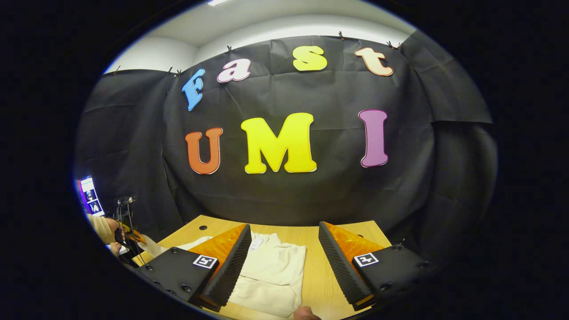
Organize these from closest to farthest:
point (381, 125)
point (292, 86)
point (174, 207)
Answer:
1. point (381, 125)
2. point (292, 86)
3. point (174, 207)

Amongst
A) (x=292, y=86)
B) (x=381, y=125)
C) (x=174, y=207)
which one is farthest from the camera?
(x=174, y=207)

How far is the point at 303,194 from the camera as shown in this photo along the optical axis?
707mm

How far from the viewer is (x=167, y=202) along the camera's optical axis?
2.667 feet

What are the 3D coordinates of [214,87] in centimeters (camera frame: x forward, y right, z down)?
(71.9, -46.1, -57.2)

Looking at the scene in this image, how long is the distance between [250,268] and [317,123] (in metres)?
0.779

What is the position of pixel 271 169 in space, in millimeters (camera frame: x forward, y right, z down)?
(717, -68, 28)

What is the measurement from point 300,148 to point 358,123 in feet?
1.062

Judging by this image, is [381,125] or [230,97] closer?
[381,125]

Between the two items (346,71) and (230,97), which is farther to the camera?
(230,97)

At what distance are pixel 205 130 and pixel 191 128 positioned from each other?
0.453ft

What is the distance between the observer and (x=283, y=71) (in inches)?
25.95

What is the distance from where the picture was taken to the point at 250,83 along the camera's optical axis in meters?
0.698

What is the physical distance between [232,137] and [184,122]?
0.464 meters

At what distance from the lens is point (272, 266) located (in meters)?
0.412

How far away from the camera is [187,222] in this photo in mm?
914

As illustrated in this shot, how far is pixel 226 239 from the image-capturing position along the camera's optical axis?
4.18 inches

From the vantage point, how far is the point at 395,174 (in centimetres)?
59.4

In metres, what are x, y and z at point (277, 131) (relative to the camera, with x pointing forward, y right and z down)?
(0.691, -0.038, -0.186)

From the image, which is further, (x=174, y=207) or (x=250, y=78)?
(x=174, y=207)

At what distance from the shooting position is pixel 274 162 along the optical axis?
27.85 inches

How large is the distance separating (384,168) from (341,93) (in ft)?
1.608

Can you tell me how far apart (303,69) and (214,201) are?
3.495 ft
